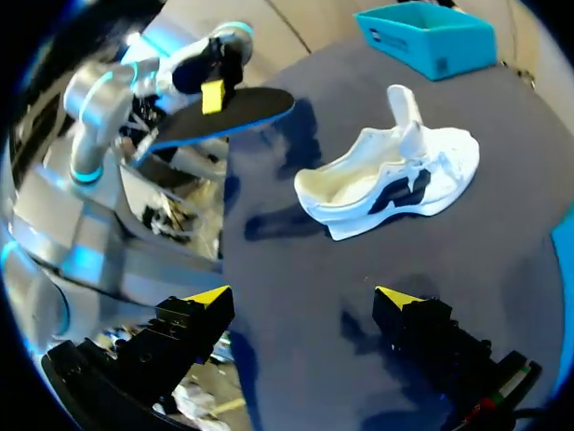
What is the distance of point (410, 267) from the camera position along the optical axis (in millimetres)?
225

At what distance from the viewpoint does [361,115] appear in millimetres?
371

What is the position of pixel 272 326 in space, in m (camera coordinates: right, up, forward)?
(-0.031, -0.200, 0.314)

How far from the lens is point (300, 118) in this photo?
0.49 metres

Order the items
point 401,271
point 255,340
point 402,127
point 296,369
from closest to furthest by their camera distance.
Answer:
point 402,127 < point 401,271 < point 296,369 < point 255,340

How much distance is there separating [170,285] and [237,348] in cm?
35.5

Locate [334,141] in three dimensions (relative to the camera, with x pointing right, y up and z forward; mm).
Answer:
(99, 160, 388)

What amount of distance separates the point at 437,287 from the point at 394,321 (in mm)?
192

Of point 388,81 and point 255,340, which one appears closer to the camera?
point 255,340

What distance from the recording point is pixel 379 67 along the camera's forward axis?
0.40 metres

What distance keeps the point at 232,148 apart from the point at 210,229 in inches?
57.89

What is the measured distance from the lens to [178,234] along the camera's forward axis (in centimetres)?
221.1

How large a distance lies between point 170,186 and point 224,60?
9.973 feet

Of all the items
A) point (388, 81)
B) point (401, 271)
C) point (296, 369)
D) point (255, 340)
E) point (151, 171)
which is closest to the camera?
point (401, 271)

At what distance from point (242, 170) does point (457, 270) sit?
55.0 cm

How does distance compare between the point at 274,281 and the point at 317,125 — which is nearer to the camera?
the point at 274,281

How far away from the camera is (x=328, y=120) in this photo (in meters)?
0.42

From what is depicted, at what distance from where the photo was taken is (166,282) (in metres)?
0.54

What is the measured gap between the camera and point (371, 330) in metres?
0.22

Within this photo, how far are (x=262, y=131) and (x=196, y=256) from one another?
0.57 metres

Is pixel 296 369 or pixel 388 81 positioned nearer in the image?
pixel 296 369

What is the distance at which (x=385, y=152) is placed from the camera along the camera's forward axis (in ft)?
0.74

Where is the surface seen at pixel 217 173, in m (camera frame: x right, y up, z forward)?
(-0.716, 0.425, 1.881)
